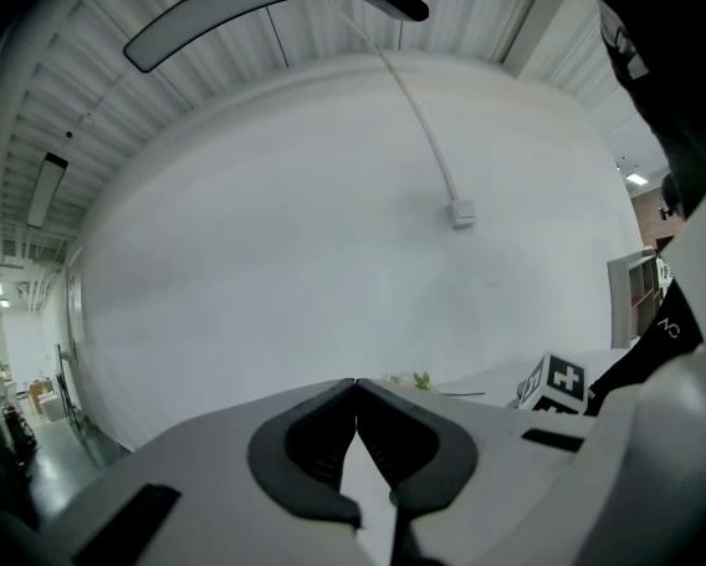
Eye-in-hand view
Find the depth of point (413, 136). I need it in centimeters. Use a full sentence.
From where the picture was taken, point (413, 136) is about 63.6 cm away.
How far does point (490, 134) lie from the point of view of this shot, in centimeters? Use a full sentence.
The estimated depth of point (490, 134) from the camera is 61.6 cm.
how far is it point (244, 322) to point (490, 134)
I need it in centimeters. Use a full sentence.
The distance from point (244, 322) to point (490, 134) is 132.7 cm.
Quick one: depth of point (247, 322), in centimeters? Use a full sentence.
From the viewpoint of this photo, point (247, 322) is 62.9 cm away.
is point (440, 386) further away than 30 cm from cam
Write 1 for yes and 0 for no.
1
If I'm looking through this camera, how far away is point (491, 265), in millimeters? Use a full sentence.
In this image, the depth of point (491, 265) is roughly 582 mm.
